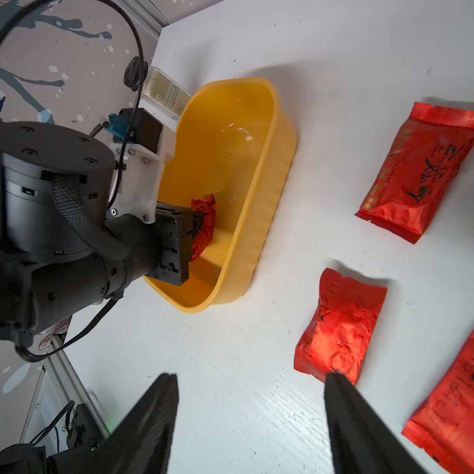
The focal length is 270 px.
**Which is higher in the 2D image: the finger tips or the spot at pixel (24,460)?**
the finger tips

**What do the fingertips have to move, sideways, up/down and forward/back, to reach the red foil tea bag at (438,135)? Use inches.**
5.9 inches to the right; 2.3 inches up; 6.4 inches forward

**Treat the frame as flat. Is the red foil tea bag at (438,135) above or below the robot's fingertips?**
above

